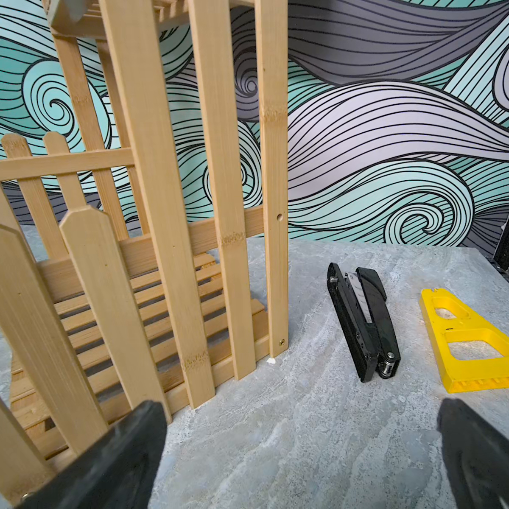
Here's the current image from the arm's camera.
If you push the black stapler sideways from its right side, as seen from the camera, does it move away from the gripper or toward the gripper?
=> Toward the gripper
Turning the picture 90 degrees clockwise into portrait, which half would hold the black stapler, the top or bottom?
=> Bottom
